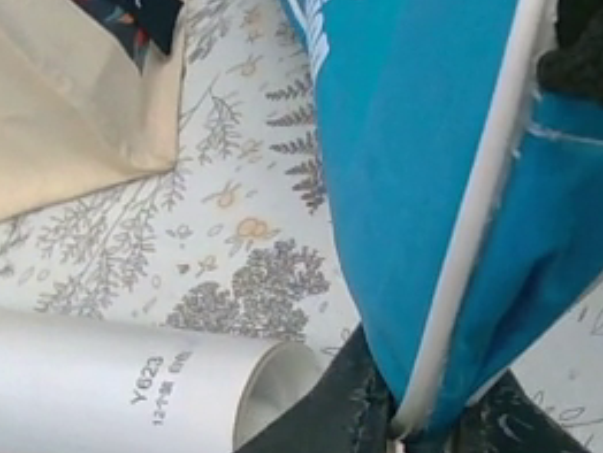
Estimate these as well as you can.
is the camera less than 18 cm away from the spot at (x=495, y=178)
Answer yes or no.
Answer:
Yes
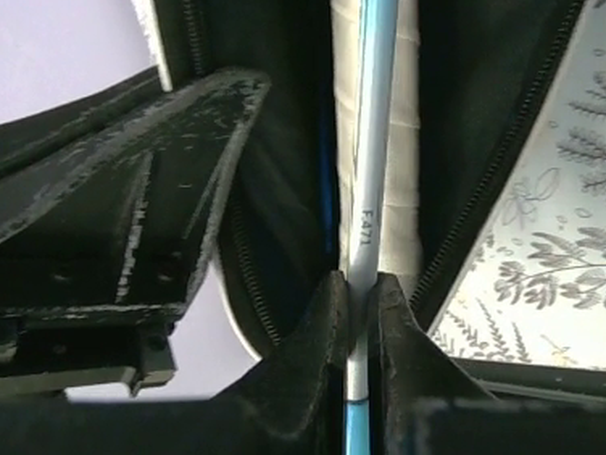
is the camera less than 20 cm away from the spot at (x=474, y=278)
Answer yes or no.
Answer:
No
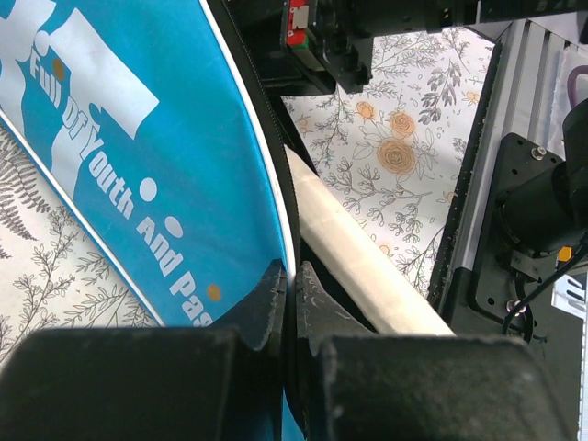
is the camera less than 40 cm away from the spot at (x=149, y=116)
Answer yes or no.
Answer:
Yes
